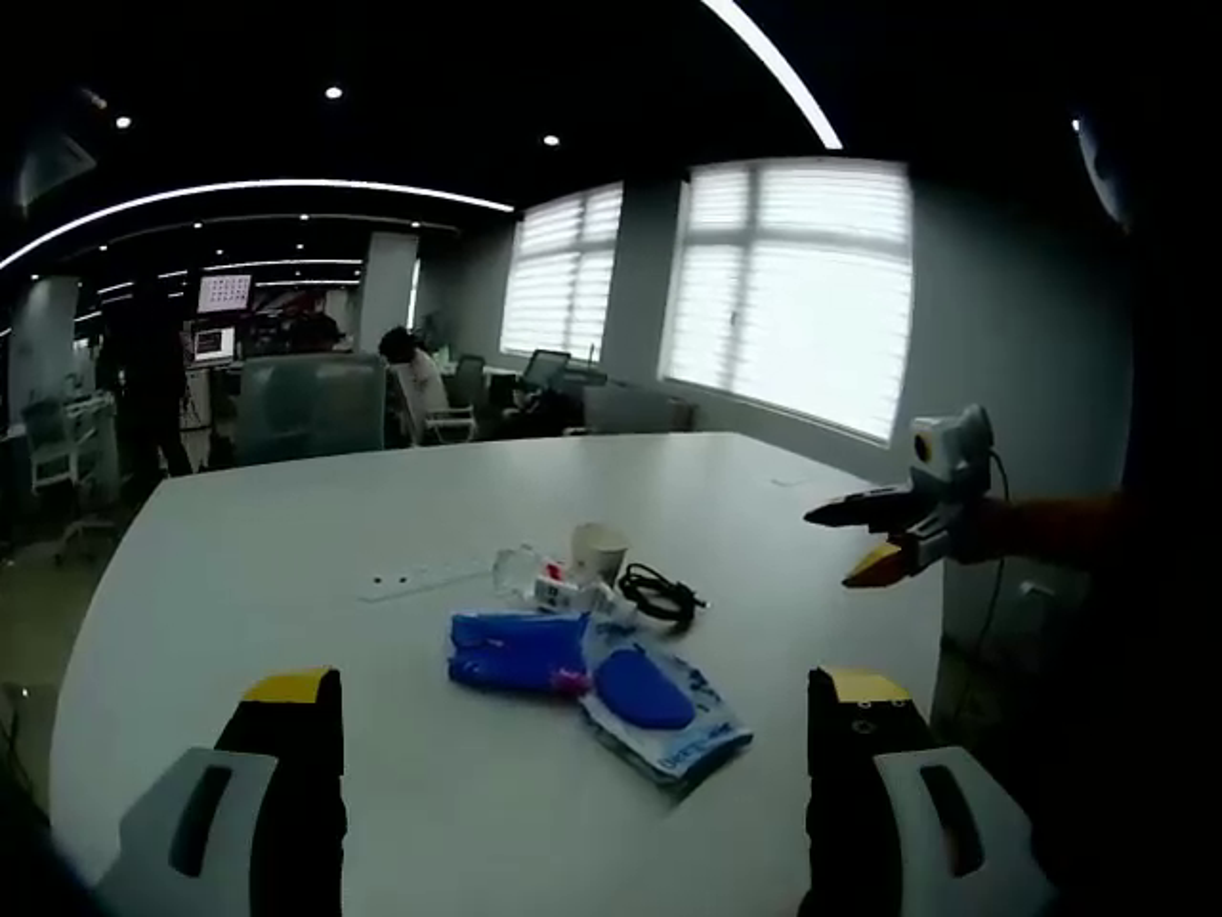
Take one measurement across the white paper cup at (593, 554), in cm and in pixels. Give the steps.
True span ≈ 6.7 cm
Opposite edges: (573, 554), (625, 554)
Span in pixels = 625 - 573 = 52 px
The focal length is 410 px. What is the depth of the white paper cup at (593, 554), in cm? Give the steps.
Depth = focal length × true span / span in pixels = 410 × 6.7 / 52 = 52.8 cm
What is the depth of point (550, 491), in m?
0.754
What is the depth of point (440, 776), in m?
0.234
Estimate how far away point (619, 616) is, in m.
0.435
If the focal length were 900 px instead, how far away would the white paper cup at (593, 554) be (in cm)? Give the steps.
Depth = focal length × true span / span in pixels = 900 × 6.7 / 52 = 116.0 cm
